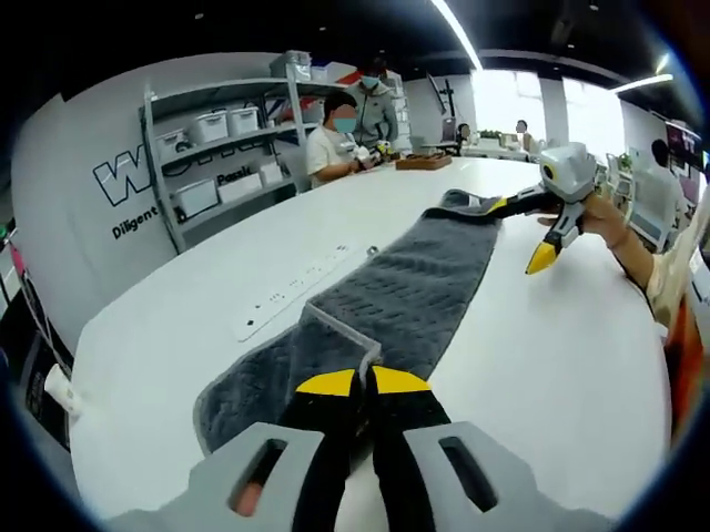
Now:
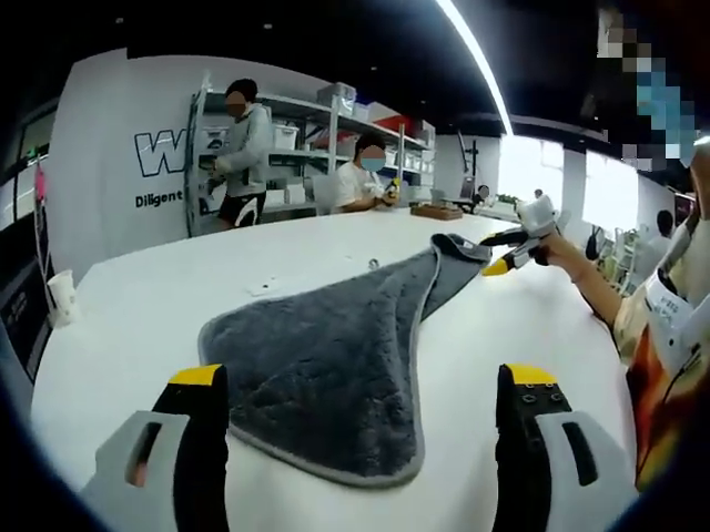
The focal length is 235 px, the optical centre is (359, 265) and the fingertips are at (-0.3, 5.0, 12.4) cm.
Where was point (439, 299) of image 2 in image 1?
[467, 295]
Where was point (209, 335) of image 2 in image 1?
[204, 419]
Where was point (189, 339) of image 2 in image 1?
[186, 425]
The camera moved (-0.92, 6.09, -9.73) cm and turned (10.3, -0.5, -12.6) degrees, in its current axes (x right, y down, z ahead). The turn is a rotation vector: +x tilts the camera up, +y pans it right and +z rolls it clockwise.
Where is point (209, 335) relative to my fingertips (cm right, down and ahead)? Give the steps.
Match in image 1: (204, 419)
Lens distortion: too large to triangulate
Estimated depth ≈ 23.6 cm
Right of the camera ≈ -18.5 cm
Down from the camera ≈ 8.6 cm
From the fingertips = (right, down, depth) - fingertips = (-18.5, 8.6, 23.6) - (-0.3, 5.0, 12.4) = (-18.2, 3.6, 11.2) cm
Between the fingers? no
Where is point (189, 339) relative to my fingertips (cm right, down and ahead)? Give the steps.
Match in image 1: (186, 425)
Lens distortion: too large to triangulate
Estimated depth ≈ 22.8 cm
Right of the camera ≈ -21.5 cm
Down from the camera ≈ 9.4 cm
From the fingertips = (right, down, depth) - fingertips = (-21.5, 9.4, 22.8) - (-0.3, 5.0, 12.4) = (-21.2, 4.4, 10.4) cm
Between the fingers? no
